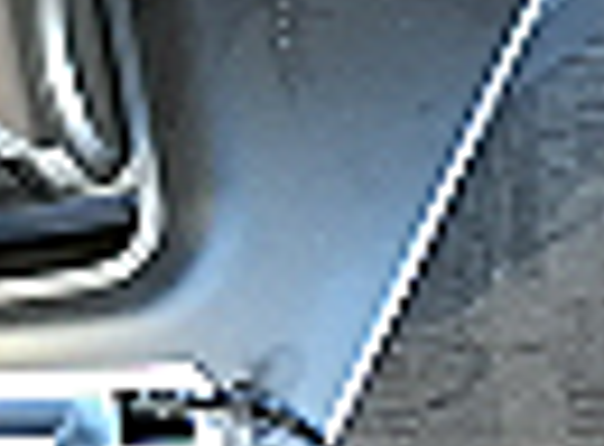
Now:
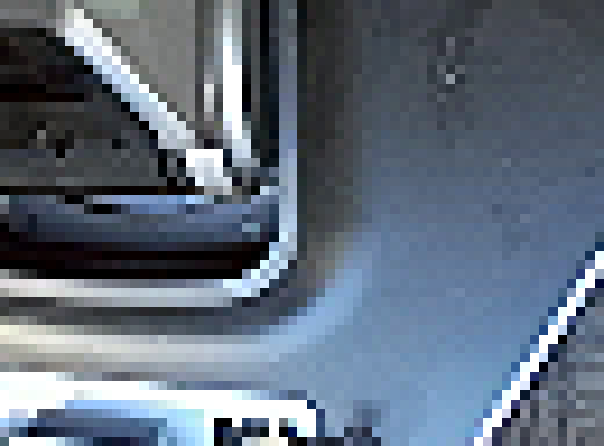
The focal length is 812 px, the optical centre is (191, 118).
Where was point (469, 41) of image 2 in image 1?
[300, 0]
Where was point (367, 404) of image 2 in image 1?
[252, 358]
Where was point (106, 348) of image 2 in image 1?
[4, 344]
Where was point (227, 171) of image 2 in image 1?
[77, 164]
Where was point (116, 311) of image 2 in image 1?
[7, 306]
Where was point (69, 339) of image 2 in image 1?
out of view
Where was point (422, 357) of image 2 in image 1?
[296, 306]
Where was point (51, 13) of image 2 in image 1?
out of view
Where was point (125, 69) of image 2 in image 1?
out of view
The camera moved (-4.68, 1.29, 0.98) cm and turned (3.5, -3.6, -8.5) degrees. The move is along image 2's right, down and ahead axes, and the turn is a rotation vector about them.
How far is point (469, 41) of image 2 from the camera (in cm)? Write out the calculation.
Match in image 1: (300, 0)
Lens distortion: small
Corrected for the turn = (300, 0) rotated by (-3.5, 3.6, 8.5) degrees = (364, 70)
Shift in x = 364 - 469 = -105 px
Pixels from centre = 364 - 191 = 173 px
Depth = (focal length × move right - pixels from centre × move ahead) / shift = (812 × (-4.68) - 173 × 0.98) / (-105) = (-3800.16 - 169.54) / (-105) = -3969.7 / (-105) = 37.8 cm
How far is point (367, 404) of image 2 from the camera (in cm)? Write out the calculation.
Match in image 1: (252, 358)
Lens distortion: small
Corrected for the turn = (252, 358) rotated by (-3.5, 3.6, 8.5) degrees = (264, 425)
Shift in x = 264 - 367 = -103 px
Pixels from centre = 264 - 191 = 73 px
Depth = (focal length × move right - pixels from centre × move ahead) / shift = (812 × (-4.68) - 73 × 0.98) / (-103) = (-3800.16 - 71.54) / (-103) = -3871.7 / (-103) = 37.6 cm
